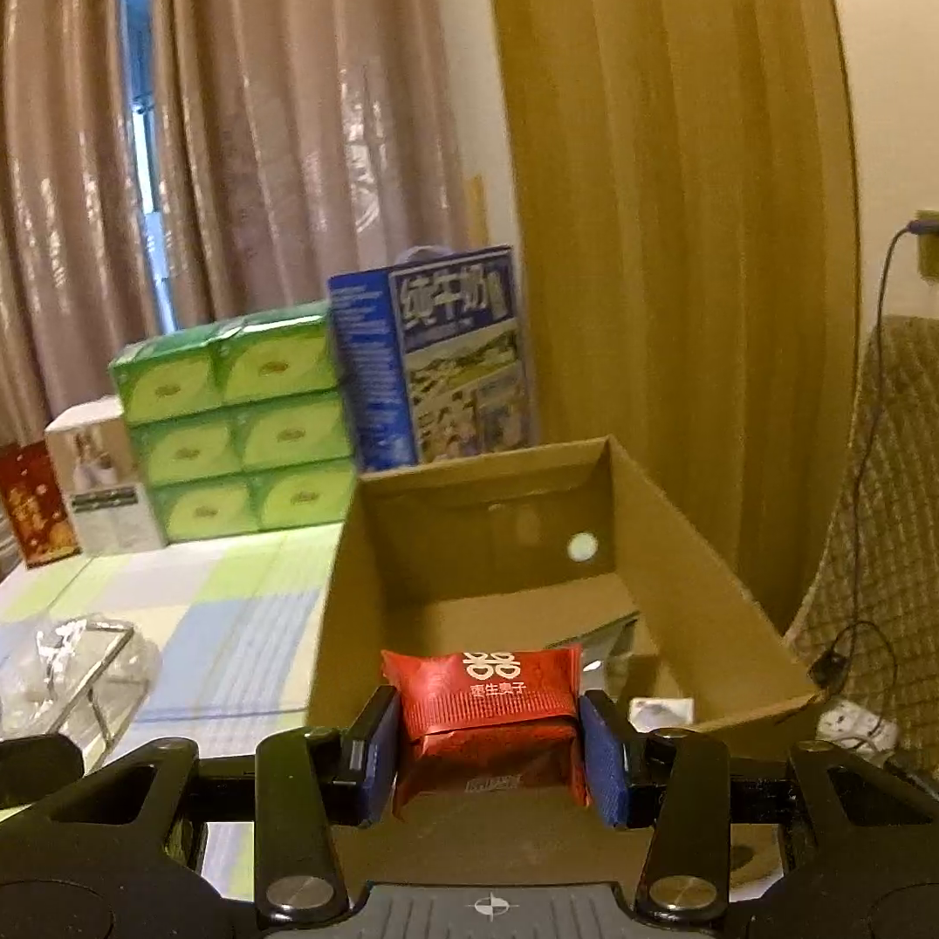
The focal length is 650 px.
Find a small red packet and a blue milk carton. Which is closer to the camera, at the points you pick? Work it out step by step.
Small red packet: at (490, 722), depth ≈ 12.1 cm
Blue milk carton: at (431, 336), depth ≈ 65.1 cm
Depths: 12.1 < 65.1
Closer to the camera: small red packet
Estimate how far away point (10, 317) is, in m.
1.283
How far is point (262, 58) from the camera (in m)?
1.164
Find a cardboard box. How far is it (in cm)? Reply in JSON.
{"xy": [460, 552], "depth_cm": 53.4}
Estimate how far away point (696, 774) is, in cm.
8.0
